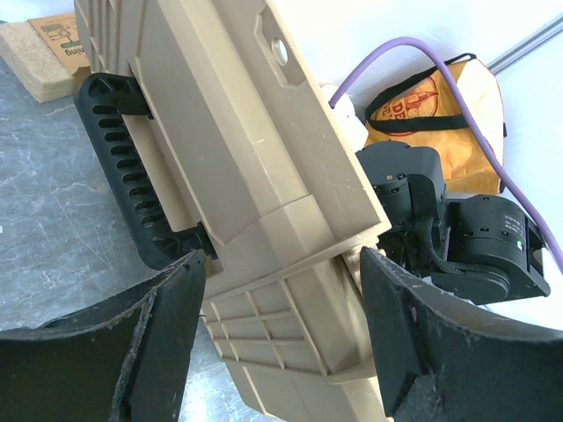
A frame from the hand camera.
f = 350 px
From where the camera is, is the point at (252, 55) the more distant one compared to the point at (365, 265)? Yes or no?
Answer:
yes
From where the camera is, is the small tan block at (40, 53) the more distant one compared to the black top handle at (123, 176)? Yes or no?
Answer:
yes
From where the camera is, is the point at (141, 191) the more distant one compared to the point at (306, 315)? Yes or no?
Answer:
yes
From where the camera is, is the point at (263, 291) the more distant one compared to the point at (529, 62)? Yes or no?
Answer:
no
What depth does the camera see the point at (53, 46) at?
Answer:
roughly 48.6 cm
